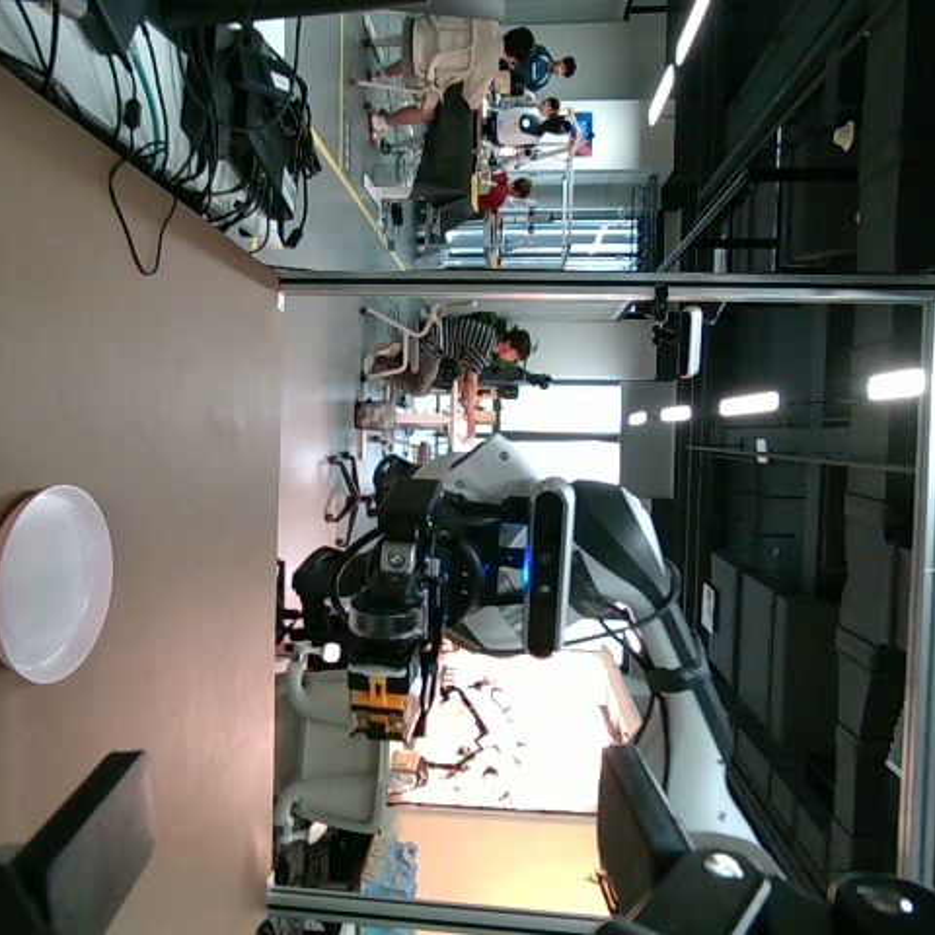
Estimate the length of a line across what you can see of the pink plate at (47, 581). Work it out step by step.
True span ≈ 18.7 cm
Edges: (48, 487), (48, 684)
Apparent span = 684 − 487 = 197 px
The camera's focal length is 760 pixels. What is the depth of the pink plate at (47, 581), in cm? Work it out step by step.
Distance = focal length × true span / apparent span = 760 × 18.7 / 197 = 72.1 cm
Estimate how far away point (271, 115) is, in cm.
115.5
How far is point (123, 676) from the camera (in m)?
0.895
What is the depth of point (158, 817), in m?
0.993
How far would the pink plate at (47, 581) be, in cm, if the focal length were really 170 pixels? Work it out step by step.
Distance = focal length × true span / apparent span = 170 × 18.7 / 197 = 16.1 cm
